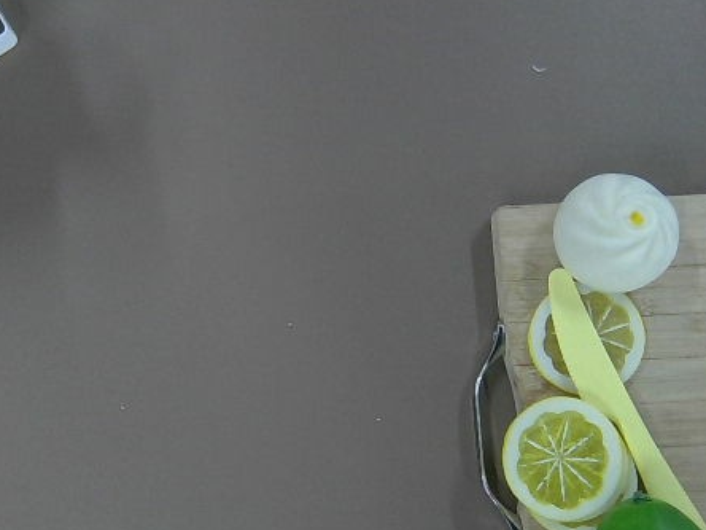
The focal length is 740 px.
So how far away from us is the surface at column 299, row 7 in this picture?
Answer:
438mm
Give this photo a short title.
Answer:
Toy food on a board
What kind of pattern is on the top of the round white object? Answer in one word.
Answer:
Swirl
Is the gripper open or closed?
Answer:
The gripper's fingers can't be made out in this photo, so there's no telling whether it is open or closed.
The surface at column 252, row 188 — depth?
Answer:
416mm
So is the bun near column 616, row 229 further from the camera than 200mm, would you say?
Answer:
Yes
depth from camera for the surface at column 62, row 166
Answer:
415mm
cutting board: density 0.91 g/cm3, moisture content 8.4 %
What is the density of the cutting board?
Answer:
The density of the cutting board is 0.91 g/cm3.
